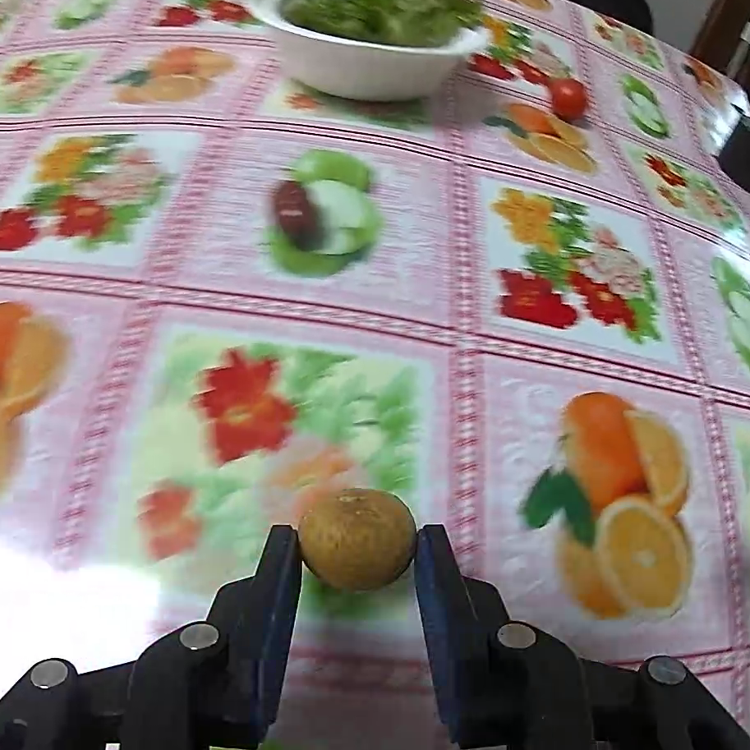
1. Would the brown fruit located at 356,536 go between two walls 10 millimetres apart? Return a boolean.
False
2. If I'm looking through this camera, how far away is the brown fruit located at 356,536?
Estimated at 11.4 centimetres.
